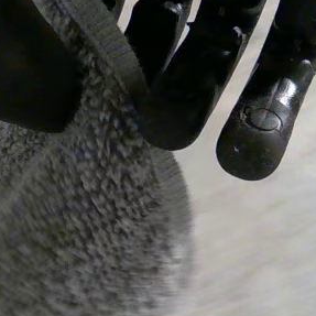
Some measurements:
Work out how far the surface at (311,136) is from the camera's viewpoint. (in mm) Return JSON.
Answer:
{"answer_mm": 782}
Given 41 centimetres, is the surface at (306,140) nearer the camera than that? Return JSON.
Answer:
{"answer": false}
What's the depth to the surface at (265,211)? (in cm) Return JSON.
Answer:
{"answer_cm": 69.4}
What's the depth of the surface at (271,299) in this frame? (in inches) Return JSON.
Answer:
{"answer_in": 24.8}
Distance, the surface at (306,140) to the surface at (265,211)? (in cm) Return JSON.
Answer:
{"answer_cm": 16.4}
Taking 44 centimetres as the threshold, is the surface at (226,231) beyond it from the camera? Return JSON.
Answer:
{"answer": true}
